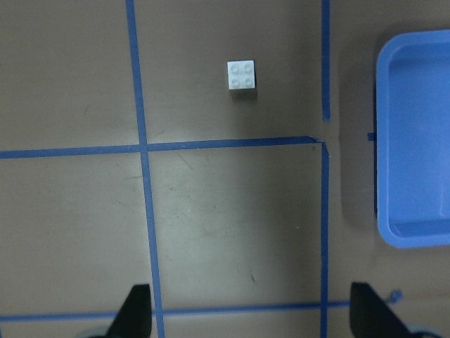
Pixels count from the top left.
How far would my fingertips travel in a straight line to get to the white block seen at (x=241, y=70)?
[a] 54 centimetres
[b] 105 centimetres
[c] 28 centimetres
[c]

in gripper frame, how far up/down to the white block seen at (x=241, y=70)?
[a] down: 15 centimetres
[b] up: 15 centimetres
[b]

